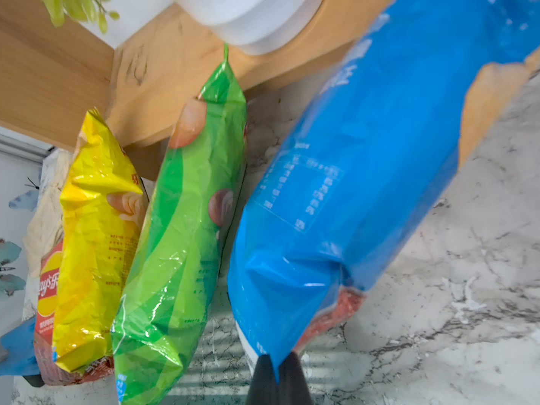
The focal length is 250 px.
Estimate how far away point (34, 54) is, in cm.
26.3
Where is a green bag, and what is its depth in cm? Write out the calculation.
Pixel: (159, 324)
Endpoints: (141, 233), (220, 257)
Size in pixels = sqrt((220 - 141)^2 + (257 - 233)^2) = 83 px
Real size ≈ 5.4 cm
Depth = focal length * real size / size in pixels = 250 * 5.4 / 83 = 16.3 cm
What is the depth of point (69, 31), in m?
0.294
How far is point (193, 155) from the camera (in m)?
0.154
